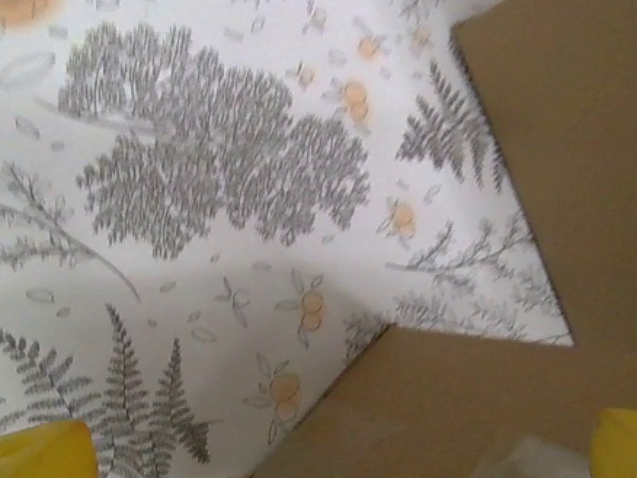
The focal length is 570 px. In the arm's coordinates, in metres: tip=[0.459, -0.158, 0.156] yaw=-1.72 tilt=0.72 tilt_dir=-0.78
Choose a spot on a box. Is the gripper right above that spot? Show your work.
Box: at (631, 74)
Spot straight below the gripper: (168, 364)
Gap right in the image ≈ 0.155 m
Gap up in the image ≈ 0.108 m
Image right, in the arm's axes = (cos(yaw), sin(yaw)) = (cos(-1.72), sin(-1.72)) = (-0.149, -0.989)
Image up, in the arm's axes = (-sin(yaw), cos(yaw)) = (0.989, -0.149)
Move = gap right × image right + gap up × image up = 0.155 × (-0.149, -0.989) + 0.108 × (0.989, -0.149) = (0.084, -0.169) m
Goal = tip + move = (0.459, -0.158) + (0.084, -0.169) = (0.543, -0.327) m
Length of the move = √(0.084² + (-0.169)²) = 0.189 m
Lined up (within 0.02 m)? 0.189 ≥ 0.02, so no
